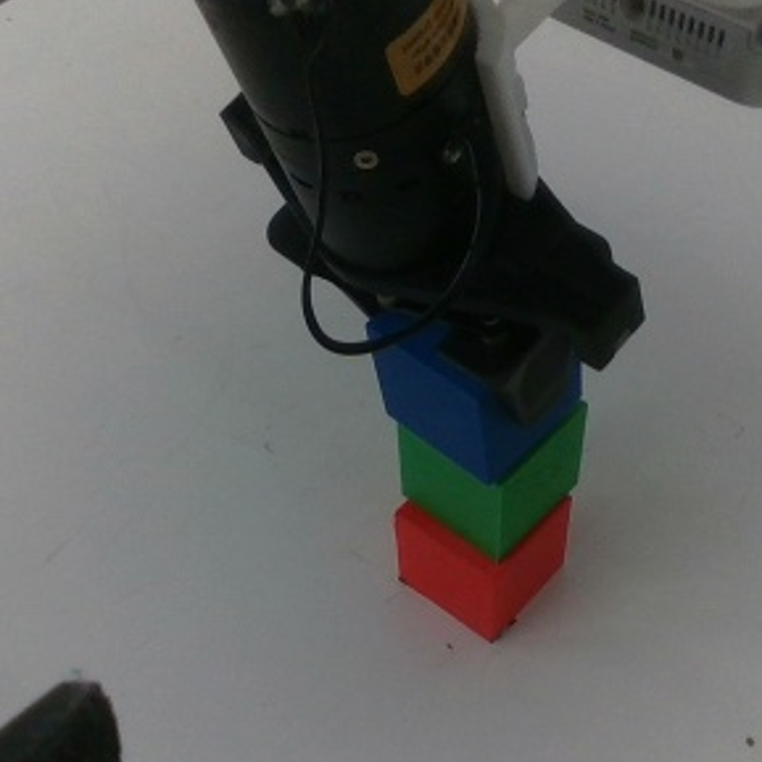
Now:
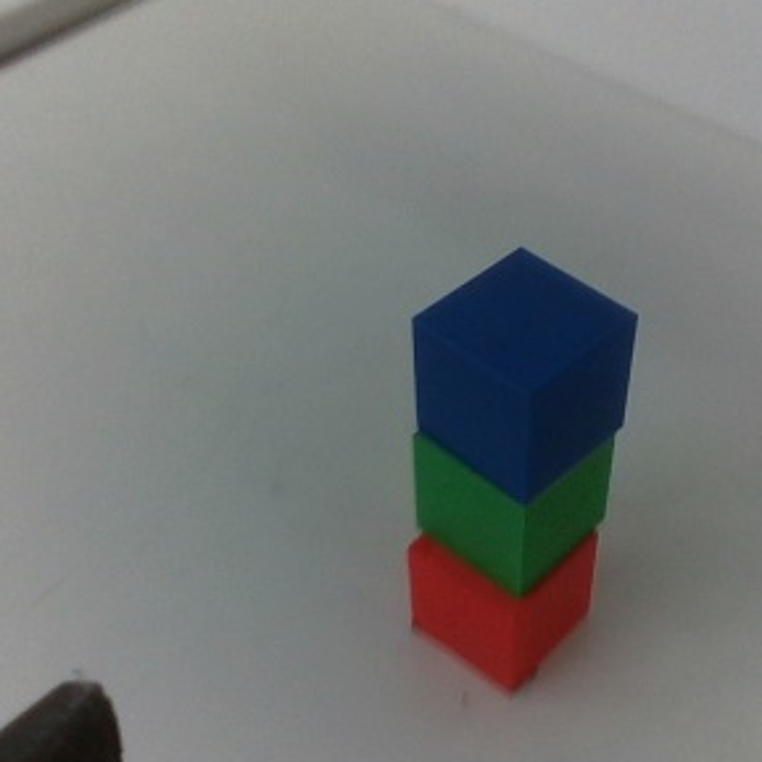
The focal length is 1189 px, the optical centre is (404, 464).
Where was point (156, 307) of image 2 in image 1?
[145, 265]
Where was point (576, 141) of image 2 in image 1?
[552, 85]
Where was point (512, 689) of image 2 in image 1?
[493, 638]
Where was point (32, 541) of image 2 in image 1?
[37, 503]
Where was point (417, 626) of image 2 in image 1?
[404, 582]
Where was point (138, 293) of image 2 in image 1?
[126, 251]
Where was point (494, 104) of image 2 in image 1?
hidden
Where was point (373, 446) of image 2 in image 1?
[358, 404]
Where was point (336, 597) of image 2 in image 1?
[326, 553]
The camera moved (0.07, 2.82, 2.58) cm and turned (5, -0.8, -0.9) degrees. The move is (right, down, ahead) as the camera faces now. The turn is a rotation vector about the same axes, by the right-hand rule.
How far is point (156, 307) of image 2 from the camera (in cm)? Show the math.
In image 1: (145, 265)
Lens distortion: small
Without the rotation = (145, 265) rotated by (-5, 0.8, 0.9) degrees = (167, 367)
Parallax in y = 367 − 307 = 60 px
Pixels from centre = 367 − 464 = -97 px
Depth = (focal length × move down − pixels from centre × move ahead) ÷ parallax = (1189 × 2.82 − (-97) × 2.58) ÷ 60 = (3352.98 − (-250.26)) ÷ 60 = 3603.24 ÷ 60 = 60.1 cm
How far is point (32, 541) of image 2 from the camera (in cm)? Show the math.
In image 1: (37, 503)
Lens distortion: small
Without the rotation = (37, 503) rotated by (-5, 0.8, 0.9) degrees = (51, 601)
Parallax in y = 601 − 541 = 60 px
Pixels from centre = 601 − 464 = 137 px
Depth = (focal length × move down − pixels from centre × move ahead) ÷ parallax = (1189 × 2.82 − 137 × 2.58) ÷ 60 = (3352.98 − 353.46) ÷ 60 = 2999.52 ÷ 60 = 50.0 cm
